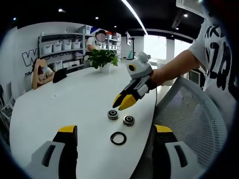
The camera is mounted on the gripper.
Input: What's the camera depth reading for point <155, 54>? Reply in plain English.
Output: Around 4.55 m.
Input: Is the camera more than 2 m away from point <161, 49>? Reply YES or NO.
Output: YES
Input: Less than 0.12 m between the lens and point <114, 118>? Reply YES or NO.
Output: NO
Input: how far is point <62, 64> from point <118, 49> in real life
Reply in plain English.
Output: About 3.35 m apart.
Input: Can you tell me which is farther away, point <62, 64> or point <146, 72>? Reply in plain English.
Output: That's point <62, 64>.
